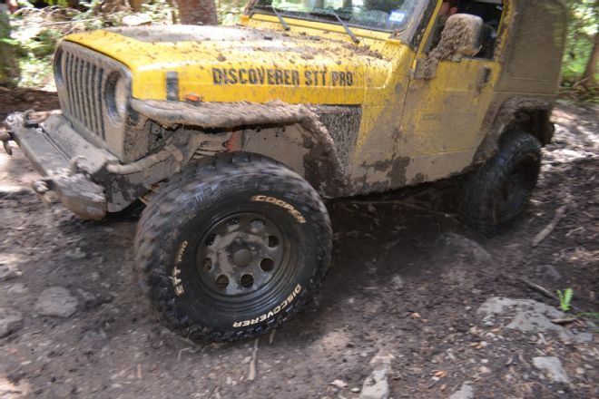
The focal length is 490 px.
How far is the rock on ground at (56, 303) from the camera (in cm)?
285.4
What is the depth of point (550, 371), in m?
2.531
